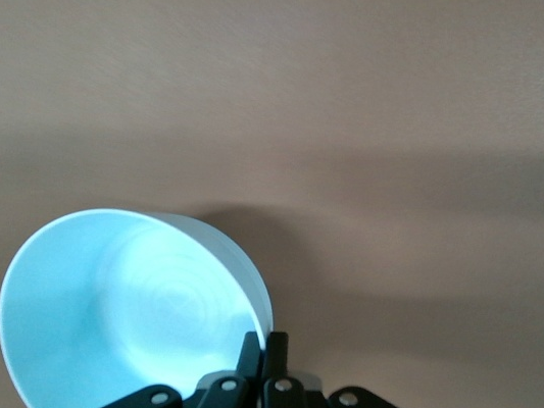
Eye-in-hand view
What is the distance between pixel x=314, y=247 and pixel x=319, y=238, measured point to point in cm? About 0.6 centimeters apart.
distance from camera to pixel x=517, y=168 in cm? About 18.6 centimeters from the camera.
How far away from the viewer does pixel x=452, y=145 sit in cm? Somewhere near 18.9 centimeters.
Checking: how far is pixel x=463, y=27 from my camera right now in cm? It's 17.8 centimeters away.
